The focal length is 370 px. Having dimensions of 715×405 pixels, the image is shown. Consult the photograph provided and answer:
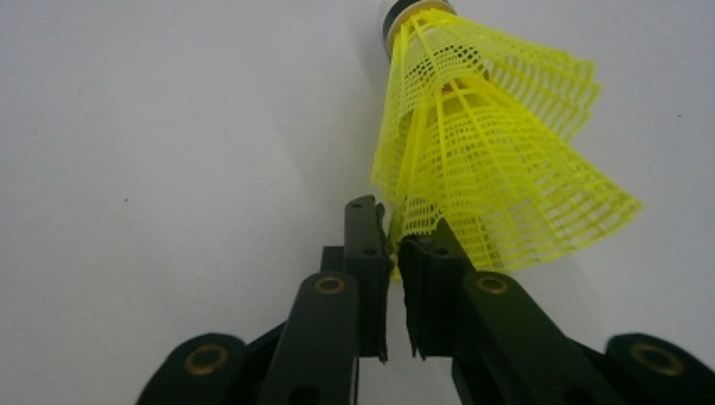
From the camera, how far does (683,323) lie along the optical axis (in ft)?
0.45

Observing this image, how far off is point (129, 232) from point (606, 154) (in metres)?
0.18

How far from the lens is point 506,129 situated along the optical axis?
0.08 metres

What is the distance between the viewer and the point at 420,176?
8.6 centimetres

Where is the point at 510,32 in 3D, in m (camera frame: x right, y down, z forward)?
(0.068, -0.076, 0.163)

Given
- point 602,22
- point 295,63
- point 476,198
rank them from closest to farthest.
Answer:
point 476,198 → point 295,63 → point 602,22

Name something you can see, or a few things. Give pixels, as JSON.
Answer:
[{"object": "yellow shuttlecock", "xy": [489, 152]}]

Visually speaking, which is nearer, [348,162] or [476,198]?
[476,198]

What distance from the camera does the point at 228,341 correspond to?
59 millimetres

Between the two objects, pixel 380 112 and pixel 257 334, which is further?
pixel 380 112

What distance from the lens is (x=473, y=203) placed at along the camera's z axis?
84 millimetres

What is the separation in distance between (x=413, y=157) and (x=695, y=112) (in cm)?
16.7

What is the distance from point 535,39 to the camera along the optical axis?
0.16m

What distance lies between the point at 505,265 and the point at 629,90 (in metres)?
0.12

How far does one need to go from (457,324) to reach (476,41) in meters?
0.07

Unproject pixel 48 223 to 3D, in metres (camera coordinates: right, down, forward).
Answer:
(-0.094, 0.007, 0.111)

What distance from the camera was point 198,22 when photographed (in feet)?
0.46

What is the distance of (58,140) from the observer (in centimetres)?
11.8
